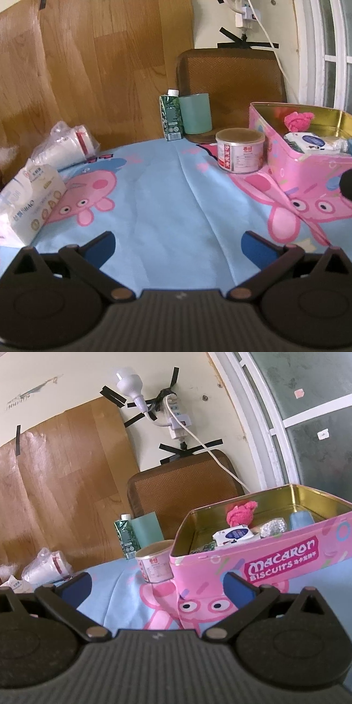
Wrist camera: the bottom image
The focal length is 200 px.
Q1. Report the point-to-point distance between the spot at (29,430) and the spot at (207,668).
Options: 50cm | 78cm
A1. 78cm

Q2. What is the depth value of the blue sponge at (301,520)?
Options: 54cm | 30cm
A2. 30cm

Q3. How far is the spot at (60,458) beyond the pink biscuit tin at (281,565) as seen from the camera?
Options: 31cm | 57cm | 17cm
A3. 31cm

